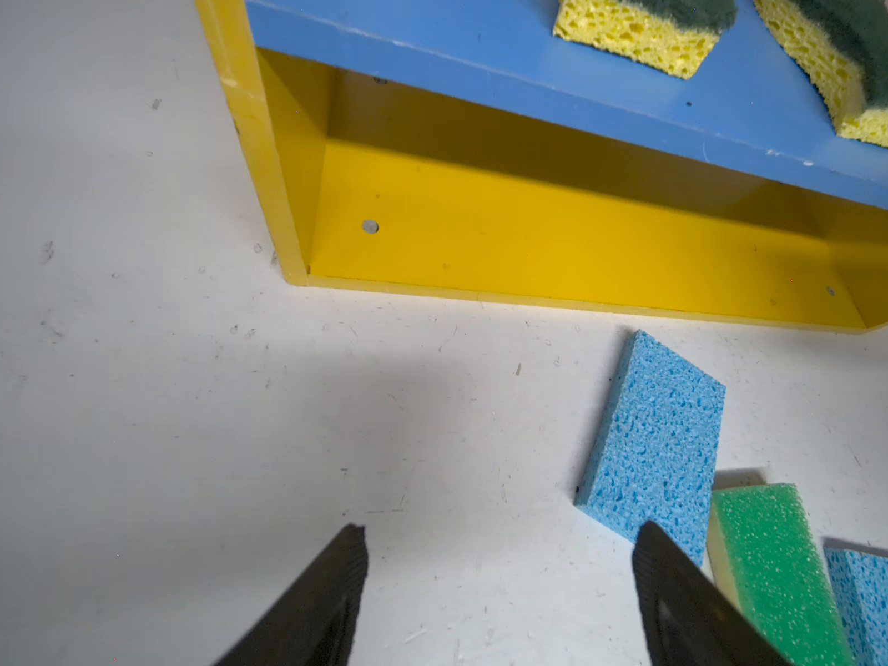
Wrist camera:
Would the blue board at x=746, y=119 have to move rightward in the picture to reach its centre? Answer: no
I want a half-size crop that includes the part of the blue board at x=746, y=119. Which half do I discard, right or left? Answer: left
